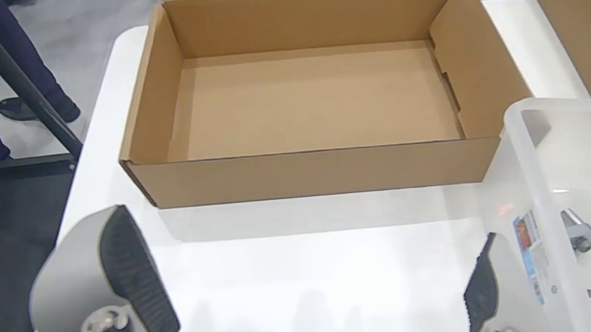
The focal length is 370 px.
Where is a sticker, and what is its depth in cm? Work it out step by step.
Location: (526, 230)
Endpoints: (522, 217), (545, 290)
Apparent span = √((545 − 522)² + (290 − 217)²) = 77 px
Actual span ≈ 4.9 cm
Depth = focal length × actual span / apparent span = 370 × 4.9 / 77 = 23.5 cm
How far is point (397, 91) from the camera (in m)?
0.379
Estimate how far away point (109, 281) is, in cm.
8.8
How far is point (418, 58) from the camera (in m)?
0.402
